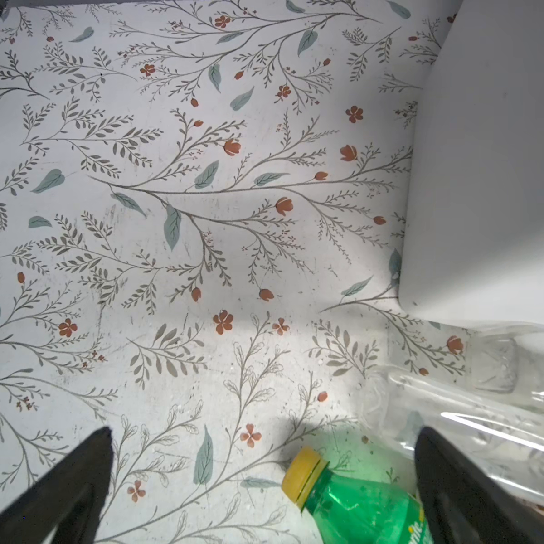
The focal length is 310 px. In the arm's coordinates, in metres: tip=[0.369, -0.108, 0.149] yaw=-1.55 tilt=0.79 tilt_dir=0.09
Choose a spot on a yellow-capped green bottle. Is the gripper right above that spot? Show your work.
Yellow-capped green bottle: pixel (359, 511)
Where the gripper would land: (272, 409)
Error right in the picture ≈ 0.049 m
Error up in the picture ≈ -0.046 m
Picture right, in the arm's axes = (cos(yaw), sin(yaw)) = (cos(-1.55), sin(-1.55)) = (0.021, -1.000)
Picture up, in the arm's axes = (-sin(yaw), cos(yaw)) = (1.000, 0.021)
Move = error right × picture right + error up × picture up = 0.049 × (0.021, -1.000) + (-0.046) × (1.000, 0.021) = (-0.045, -0.050) m
Goal = tip + move = (0.369, -0.108) + (-0.045, -0.050) = (0.324, -0.158) m
Length of the move = √((-0.045)² + (-0.050)²) = 0.067 m
Lined up (within 0.02 m)? 0.067 ≥ 0.02, so no
